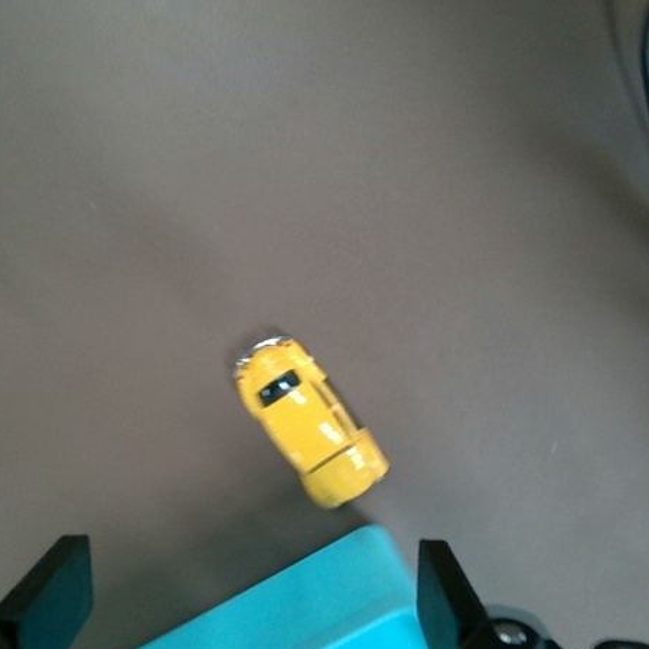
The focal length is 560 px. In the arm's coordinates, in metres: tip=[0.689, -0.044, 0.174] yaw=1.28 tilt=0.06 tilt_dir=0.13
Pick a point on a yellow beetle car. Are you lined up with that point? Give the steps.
Yellow beetle car: pixel (307, 418)
Spot straight below the gripper: (267, 410)
Error right in the picture ≈ 0.022 m
Error up in the picture ≈ -0.005 m
Picture right, in the arm's axes = (cos(yaw), sin(yaw)) = (cos(1.28), sin(1.28)) = (0.287, 0.958)
Picture up, in the arm's axes = (-sin(yaw), cos(yaw)) = (-0.958, 0.287)
Move = error right × picture right + error up × picture up = 0.022 × (0.287, 0.958) + (-0.005) × (-0.958, 0.287) = (0.011, 0.020) m
Goal = tip + move = (0.689, -0.044) + (0.011, 0.020) = (0.700, -0.024) m
Length of the move = √(0.011² + 0.020²) = 0.023 m
Lined up (within 0.02 m)? 0.023 ≥ 0.02, so no
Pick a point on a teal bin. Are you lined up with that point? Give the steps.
Teal bin: pixel (293, 628)
Spot straight below the gripper: (267, 410)
Error right in the picture ≈ 0.012 m
Error up in the picture ≈ -0.102 m
Picture right, in the arm's axes = (cos(yaw), sin(yaw)) = (cos(1.28), sin(1.28)) = (0.287, 0.958)
Picture up, in the arm's axes = (-sin(yaw), cos(yaw)) = (-0.958, 0.287)
Move = error right × picture right + error up × picture up = 0.012 × (0.287, 0.958) + (-0.102) × (-0.958, 0.287) = (0.101, -0.018) m
Goal = tip + move = (0.689, -0.044) + (0.101, -0.018) = (0.790, -0.062) m
Length of the move = √(0.101² + (-0.018)²) = 0.103 m
Lined up (within 0.02 m)? 0.103 ≥ 0.02, so no
